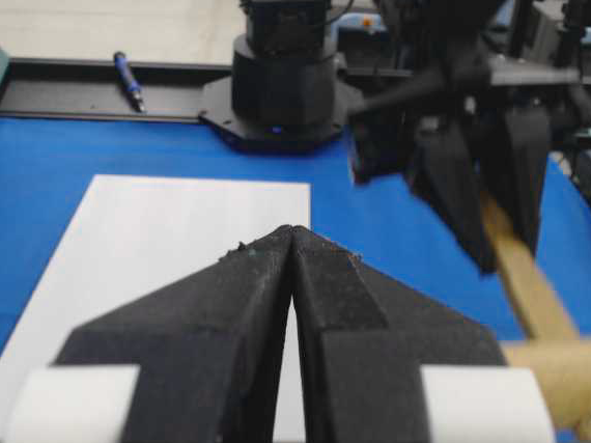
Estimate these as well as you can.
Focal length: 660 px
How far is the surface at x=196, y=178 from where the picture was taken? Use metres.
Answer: 0.711 m.
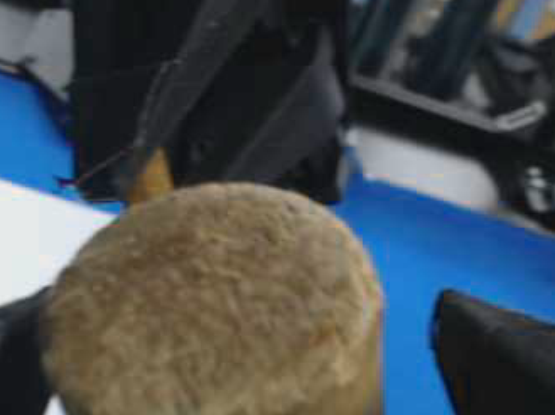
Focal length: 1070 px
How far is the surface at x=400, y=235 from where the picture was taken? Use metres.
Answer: 0.749 m.
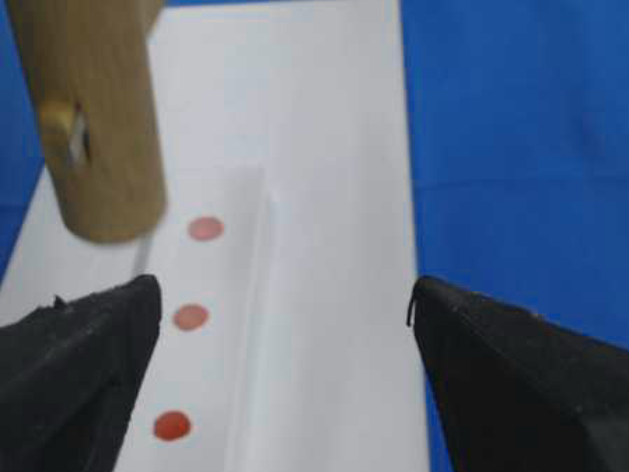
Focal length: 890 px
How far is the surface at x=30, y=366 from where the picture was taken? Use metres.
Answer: 0.108 m.
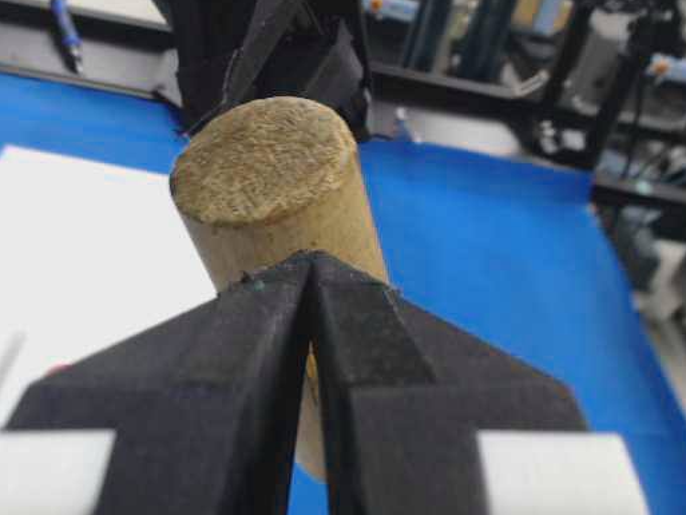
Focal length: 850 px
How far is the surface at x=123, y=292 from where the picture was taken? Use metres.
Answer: 0.567 m.
